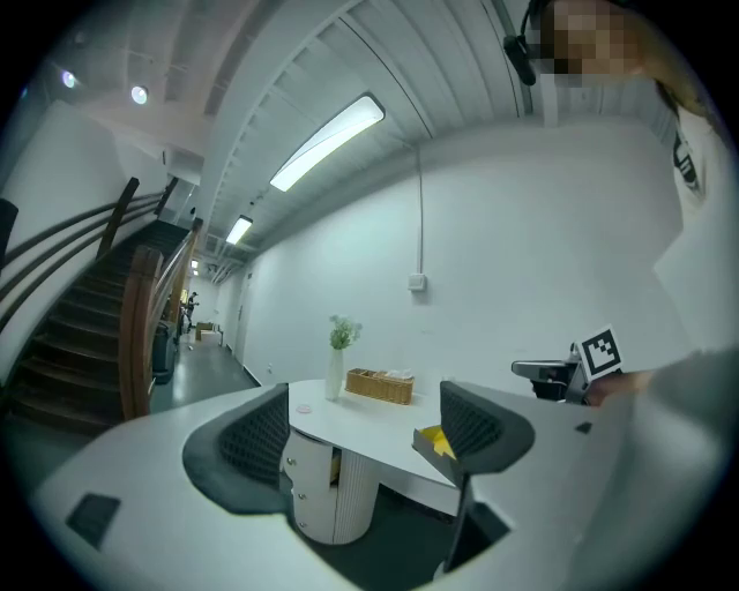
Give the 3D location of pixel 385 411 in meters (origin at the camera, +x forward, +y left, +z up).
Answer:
(0.592, -0.062, -0.439)

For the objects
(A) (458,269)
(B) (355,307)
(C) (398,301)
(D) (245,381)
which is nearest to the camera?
(A) (458,269)

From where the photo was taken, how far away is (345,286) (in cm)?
134.5

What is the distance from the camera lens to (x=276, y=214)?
2.503m

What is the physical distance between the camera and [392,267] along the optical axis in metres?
1.103

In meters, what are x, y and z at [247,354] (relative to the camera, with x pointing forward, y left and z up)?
(2.690, 2.187, -1.058)

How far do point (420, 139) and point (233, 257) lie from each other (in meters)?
4.850

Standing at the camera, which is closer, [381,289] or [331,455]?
[331,455]

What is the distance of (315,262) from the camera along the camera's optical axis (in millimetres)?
1719

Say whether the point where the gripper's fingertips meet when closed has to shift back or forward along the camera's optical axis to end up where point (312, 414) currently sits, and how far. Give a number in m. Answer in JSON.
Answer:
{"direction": "forward", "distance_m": 0.393}

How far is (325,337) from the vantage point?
1.375 m

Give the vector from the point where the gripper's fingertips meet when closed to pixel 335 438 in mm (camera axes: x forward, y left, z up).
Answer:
(283, 99, -333)

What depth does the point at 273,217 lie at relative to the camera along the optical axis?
260.4 cm

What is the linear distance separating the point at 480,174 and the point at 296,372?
2166 millimetres

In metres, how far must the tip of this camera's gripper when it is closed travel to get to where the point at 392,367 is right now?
0.923

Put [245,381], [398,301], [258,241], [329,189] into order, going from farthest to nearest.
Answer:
[258,241] → [245,381] → [329,189] → [398,301]

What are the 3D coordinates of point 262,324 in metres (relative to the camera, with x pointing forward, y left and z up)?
(2.392, 1.612, -0.433)

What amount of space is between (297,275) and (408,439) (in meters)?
1.907

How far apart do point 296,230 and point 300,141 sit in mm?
1219

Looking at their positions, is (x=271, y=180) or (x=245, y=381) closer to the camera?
(x=271, y=180)

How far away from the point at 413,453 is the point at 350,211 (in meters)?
1.709

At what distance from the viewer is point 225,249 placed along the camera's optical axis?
3.511 meters

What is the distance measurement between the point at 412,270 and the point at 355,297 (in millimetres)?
466

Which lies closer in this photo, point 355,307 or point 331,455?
point 331,455

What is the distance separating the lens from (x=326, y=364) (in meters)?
1.304

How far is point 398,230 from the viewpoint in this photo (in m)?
1.127

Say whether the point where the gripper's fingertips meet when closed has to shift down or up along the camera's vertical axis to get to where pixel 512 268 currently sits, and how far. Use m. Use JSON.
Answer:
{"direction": "up", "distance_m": 0.183}
